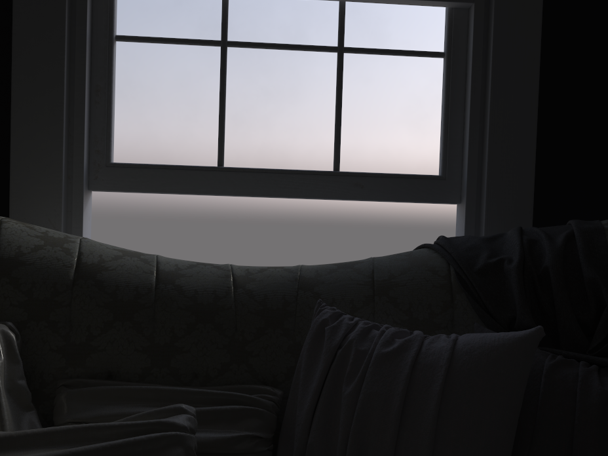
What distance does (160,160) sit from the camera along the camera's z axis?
2.13 metres

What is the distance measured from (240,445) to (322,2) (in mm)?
1595

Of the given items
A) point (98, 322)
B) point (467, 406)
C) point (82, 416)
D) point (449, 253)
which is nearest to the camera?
point (467, 406)

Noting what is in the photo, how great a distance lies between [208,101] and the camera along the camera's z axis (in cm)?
214

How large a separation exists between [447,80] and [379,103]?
267mm

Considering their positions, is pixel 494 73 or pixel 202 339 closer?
pixel 202 339

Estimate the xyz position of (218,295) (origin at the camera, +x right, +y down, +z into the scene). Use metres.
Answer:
(-0.23, 0.18, 1.55)

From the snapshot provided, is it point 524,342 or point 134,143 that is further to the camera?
point 134,143

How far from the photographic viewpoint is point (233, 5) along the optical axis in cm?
214

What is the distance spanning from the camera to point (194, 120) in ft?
7.00

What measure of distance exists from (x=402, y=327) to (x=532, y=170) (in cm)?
95

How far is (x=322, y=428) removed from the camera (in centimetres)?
123

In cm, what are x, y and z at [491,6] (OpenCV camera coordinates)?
(67, -79, 211)

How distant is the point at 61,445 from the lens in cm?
108

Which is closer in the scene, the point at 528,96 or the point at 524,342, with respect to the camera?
the point at 524,342

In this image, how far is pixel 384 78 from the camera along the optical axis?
218cm

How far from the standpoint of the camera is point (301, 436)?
1.25 meters

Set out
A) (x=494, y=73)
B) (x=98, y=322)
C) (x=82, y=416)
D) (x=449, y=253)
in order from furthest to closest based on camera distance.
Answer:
(x=494, y=73), (x=449, y=253), (x=98, y=322), (x=82, y=416)

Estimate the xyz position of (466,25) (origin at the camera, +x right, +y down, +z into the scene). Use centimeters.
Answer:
(60, -74, 217)

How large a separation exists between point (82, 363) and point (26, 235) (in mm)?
393

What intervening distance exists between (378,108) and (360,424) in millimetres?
1324

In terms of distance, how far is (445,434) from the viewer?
1120 mm

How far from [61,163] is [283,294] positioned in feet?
3.19
